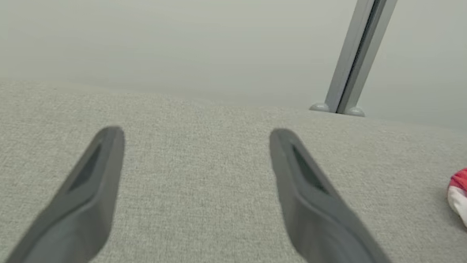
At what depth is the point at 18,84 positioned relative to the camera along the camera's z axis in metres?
0.41

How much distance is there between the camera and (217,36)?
692 mm

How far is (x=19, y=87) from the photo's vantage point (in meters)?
0.41

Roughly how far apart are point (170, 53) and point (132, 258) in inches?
20.85

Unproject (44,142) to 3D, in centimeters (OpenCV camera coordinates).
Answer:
(-15.7, 0.9, 31.2)

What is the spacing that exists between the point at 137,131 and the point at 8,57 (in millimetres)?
508

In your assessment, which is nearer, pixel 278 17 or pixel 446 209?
pixel 446 209

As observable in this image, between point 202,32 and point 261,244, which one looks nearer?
point 261,244

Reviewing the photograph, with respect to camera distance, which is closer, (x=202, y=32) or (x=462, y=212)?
(x=462, y=212)

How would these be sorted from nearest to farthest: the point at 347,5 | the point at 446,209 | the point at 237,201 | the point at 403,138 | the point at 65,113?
the point at 237,201, the point at 446,209, the point at 65,113, the point at 403,138, the point at 347,5

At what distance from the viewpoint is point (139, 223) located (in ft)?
0.83

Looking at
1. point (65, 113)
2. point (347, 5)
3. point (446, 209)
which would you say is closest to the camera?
point (446, 209)

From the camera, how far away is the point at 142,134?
1.137ft

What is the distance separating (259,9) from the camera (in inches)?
26.29

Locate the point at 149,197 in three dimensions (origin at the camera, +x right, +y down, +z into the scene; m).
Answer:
(-0.060, 0.047, 0.274)

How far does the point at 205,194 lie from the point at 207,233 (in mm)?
38

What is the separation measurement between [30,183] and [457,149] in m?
0.41

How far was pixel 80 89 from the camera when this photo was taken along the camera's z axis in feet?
1.39

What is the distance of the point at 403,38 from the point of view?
70.7 cm

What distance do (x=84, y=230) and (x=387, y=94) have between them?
77.1cm

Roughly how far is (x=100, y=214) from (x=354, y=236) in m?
0.05

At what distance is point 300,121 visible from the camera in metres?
0.42

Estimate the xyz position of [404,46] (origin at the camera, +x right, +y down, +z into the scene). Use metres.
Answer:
(0.310, -0.155, 0.716)
